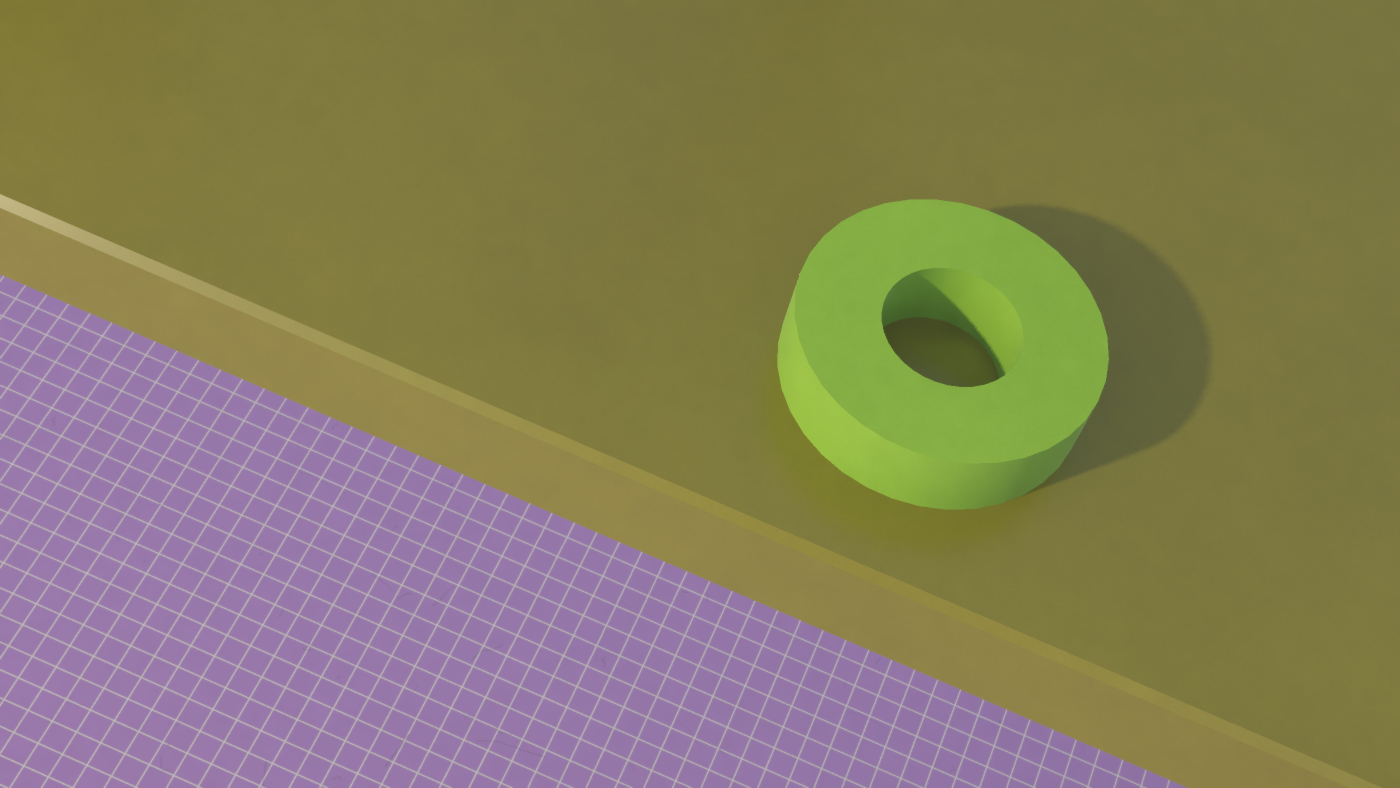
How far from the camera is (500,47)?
55.3cm

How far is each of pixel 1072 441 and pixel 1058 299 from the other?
0.034 meters

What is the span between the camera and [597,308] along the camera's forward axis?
1.690 feet

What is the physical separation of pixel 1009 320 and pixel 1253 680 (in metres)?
0.094

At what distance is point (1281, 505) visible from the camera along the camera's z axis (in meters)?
0.517

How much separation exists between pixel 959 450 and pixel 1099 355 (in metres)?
0.044

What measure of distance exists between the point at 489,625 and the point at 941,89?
36.34 inches

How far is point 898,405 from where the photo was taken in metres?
0.491

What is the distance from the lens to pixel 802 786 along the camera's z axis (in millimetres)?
1421

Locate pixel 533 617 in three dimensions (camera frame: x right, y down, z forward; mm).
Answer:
(-105, 141, 1454)

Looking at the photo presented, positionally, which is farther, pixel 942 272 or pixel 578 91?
pixel 578 91

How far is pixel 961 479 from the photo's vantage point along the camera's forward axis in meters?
0.491

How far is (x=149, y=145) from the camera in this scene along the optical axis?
20.44 inches

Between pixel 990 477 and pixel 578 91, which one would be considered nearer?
pixel 990 477

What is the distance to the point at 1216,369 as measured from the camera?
1.757ft

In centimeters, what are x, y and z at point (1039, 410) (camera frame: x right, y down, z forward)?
(7.3, 0.4, 49.6)

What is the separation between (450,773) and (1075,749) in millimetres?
397

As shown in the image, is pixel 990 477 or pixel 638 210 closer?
pixel 990 477

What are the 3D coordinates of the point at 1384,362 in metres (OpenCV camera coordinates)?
(0.162, -0.007, 0.545)

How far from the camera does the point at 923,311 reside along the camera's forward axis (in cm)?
52.7

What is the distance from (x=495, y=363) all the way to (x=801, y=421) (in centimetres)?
6.8
